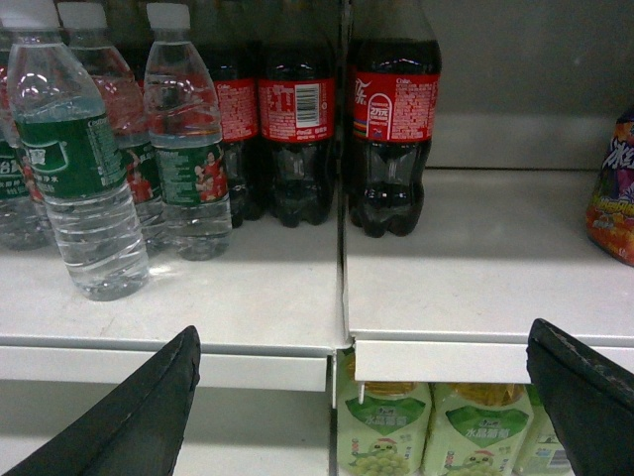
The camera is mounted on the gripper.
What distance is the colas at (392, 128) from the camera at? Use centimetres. Approximately 36.2 cm.
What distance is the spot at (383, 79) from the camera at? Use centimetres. Approximately 34.7 cm.
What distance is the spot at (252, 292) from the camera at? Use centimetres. Approximately 35.4 cm.
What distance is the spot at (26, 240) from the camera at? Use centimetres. Approximately 39.9 cm.
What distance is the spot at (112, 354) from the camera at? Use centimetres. Approximately 29.6 cm.
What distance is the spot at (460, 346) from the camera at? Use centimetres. Approximately 29.0 cm.
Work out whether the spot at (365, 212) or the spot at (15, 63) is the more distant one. The spot at (365, 212).
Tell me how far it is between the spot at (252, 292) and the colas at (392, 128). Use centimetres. Approximately 19.6 cm.
